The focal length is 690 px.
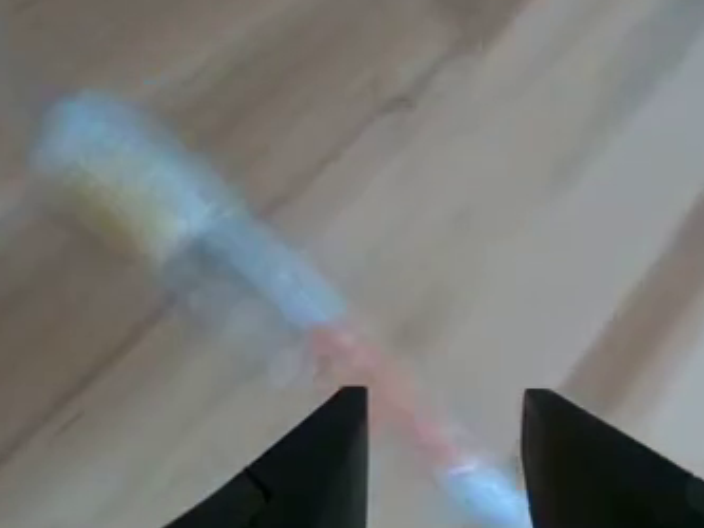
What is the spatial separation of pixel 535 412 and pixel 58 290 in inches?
3.51

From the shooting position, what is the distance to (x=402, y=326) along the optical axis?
0.569ft

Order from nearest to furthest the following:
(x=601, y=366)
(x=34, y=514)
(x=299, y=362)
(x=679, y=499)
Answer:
(x=679, y=499), (x=34, y=514), (x=299, y=362), (x=601, y=366)

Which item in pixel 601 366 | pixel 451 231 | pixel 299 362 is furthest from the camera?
pixel 601 366

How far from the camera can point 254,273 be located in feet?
0.495

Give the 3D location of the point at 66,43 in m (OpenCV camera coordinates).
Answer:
(-0.053, -0.041, 0.131)

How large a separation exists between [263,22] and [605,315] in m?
0.139

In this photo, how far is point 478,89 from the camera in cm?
18.7

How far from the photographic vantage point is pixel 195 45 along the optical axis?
0.144m

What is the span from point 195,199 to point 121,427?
0.048m

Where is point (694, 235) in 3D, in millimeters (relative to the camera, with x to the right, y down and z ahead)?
(125, -10, 245)

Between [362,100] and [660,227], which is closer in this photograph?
[362,100]

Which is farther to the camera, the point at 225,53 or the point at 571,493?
the point at 225,53

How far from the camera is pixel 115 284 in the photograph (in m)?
0.135

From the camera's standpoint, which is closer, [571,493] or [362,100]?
[571,493]

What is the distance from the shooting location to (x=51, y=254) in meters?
0.129

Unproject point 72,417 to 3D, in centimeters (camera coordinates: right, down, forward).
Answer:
(-5.3, 2.9, 13.1)

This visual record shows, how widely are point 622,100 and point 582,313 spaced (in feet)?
0.232

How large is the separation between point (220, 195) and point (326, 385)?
5.0cm

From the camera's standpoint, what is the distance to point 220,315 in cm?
14.7

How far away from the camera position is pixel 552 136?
7.99 inches

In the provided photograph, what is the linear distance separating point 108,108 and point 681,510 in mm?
118

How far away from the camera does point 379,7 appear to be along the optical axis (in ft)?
0.554
